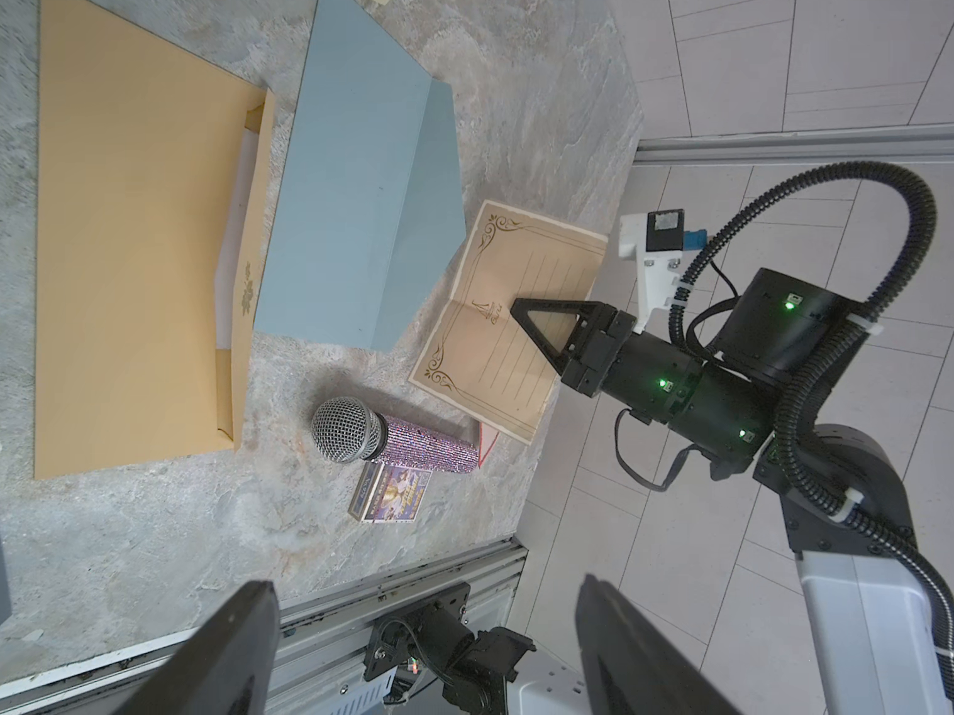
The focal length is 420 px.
Where is the light blue envelope at (369, 213) relative to my fingertips, in my own frame?
(A) 5 centimeters to the left, then 3 centimeters up, then 29 centimeters forward
(B) 5 centimeters to the left, then 3 centimeters down, then 29 centimeters forward
(C) 5 centimeters to the right, then 3 centimeters down, then 29 centimeters forward
(D) 5 centimeters to the right, then 3 centimeters up, then 29 centimeters forward
Answer: (A)
